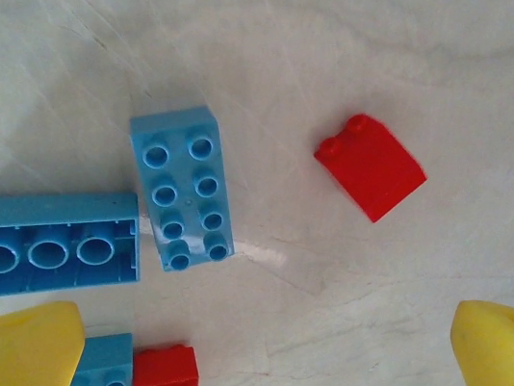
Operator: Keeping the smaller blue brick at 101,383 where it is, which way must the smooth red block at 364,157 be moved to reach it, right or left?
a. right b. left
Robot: b
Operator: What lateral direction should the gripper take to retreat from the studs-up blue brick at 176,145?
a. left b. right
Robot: b
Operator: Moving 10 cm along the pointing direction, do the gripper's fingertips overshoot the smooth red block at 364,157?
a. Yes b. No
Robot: a
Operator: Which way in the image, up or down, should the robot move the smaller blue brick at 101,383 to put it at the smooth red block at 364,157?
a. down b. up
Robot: b
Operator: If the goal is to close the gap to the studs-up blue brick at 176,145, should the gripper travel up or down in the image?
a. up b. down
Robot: a
